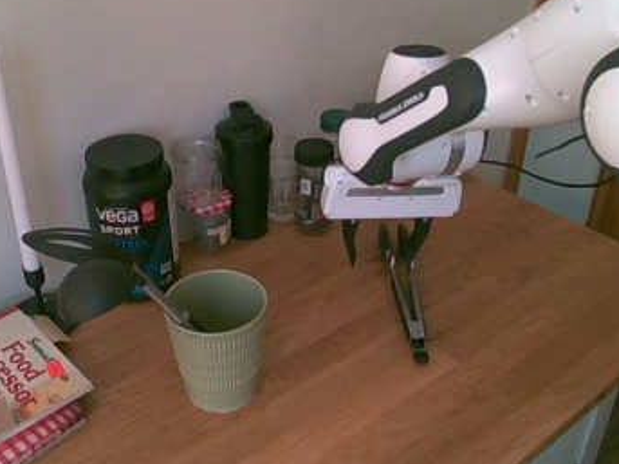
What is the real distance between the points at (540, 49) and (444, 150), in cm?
24.0
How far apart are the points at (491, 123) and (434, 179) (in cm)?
31.4
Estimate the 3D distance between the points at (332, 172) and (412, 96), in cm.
27.8
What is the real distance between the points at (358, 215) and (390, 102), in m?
0.288
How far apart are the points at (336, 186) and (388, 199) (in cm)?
8.0
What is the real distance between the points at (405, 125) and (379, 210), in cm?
29.0
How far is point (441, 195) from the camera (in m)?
1.007
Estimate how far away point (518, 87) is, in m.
0.628
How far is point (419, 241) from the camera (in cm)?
106.0
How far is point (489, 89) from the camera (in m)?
0.647
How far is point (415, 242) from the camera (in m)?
1.061
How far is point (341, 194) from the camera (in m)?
0.992
